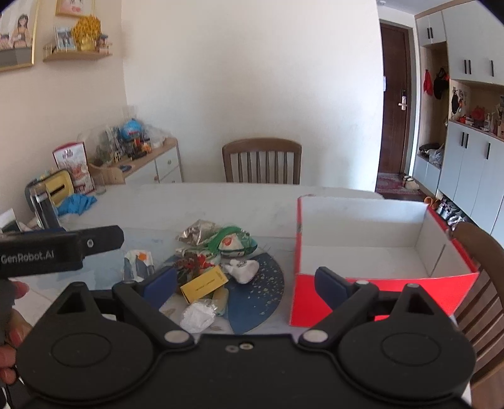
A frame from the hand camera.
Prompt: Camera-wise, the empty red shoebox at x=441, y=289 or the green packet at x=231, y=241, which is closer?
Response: the empty red shoebox

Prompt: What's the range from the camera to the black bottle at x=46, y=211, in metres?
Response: ~0.492 metres

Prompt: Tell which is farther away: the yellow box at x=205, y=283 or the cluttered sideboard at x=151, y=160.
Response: the cluttered sideboard

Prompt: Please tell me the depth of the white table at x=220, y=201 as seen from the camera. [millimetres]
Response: ~681 millimetres

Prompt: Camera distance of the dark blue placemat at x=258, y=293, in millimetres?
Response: ~373 millimetres

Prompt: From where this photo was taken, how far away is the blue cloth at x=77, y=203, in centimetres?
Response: ~68.7 centimetres

